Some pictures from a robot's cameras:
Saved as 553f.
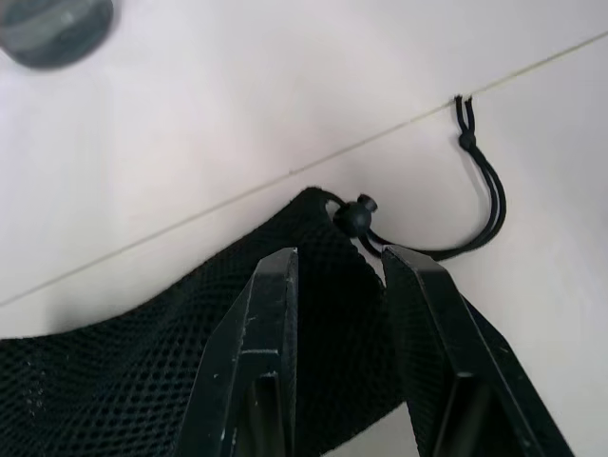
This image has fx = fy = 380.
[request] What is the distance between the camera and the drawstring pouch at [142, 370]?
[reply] 107 mm
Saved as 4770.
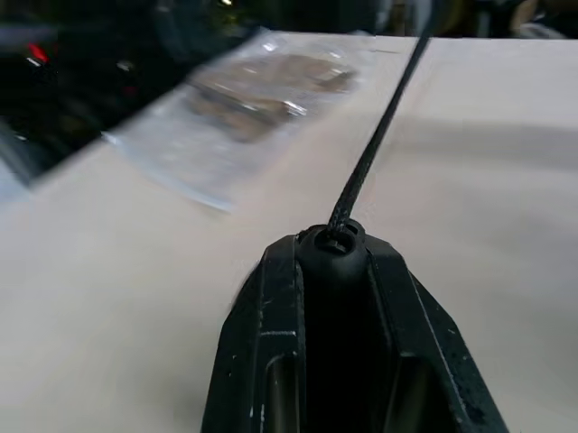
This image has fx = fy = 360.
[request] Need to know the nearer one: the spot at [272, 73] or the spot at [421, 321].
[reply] the spot at [421, 321]
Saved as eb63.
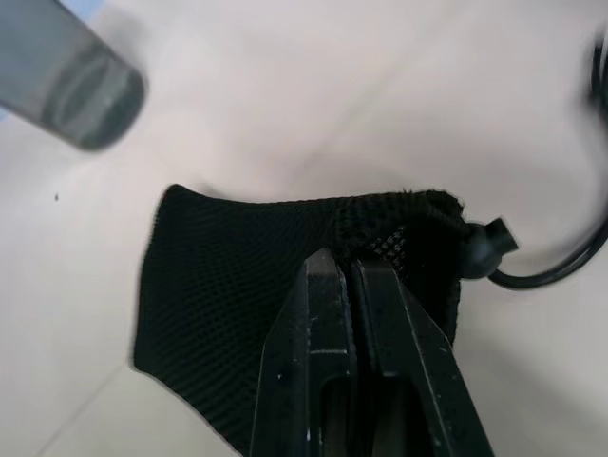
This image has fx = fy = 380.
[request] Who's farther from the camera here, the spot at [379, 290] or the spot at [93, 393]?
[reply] the spot at [93, 393]
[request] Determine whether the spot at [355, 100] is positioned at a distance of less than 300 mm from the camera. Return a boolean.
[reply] true
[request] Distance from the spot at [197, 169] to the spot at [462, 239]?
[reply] 178 mm
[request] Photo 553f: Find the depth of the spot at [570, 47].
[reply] 196 mm
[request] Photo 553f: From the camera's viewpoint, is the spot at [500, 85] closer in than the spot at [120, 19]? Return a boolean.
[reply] true
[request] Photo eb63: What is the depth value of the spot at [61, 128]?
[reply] 290 mm
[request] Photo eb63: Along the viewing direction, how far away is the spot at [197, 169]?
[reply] 235 mm
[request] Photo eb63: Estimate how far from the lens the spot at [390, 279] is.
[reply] 73 mm
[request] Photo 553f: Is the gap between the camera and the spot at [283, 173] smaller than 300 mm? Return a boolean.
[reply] true
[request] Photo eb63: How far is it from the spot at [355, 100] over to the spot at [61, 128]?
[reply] 238 mm
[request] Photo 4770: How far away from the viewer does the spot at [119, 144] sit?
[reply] 457 mm
